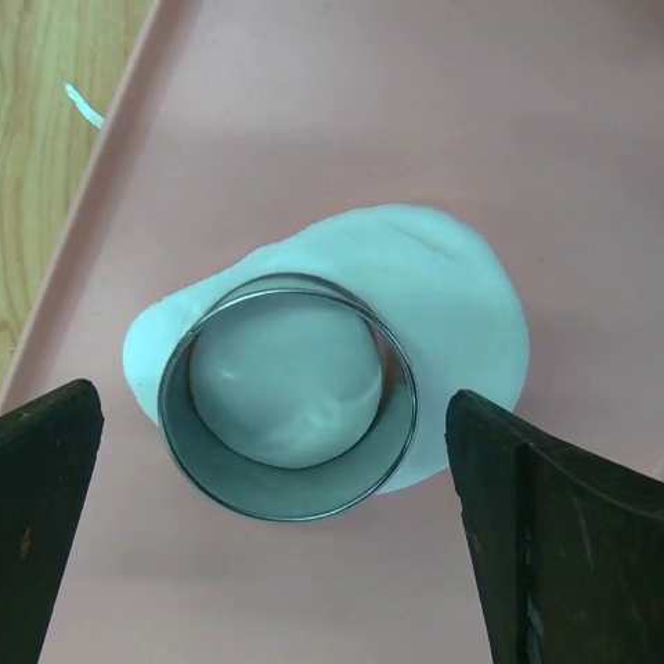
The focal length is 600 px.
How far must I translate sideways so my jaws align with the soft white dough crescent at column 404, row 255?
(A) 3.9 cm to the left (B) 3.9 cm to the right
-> (B)
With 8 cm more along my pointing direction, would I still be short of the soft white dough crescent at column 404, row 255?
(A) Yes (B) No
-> (B)
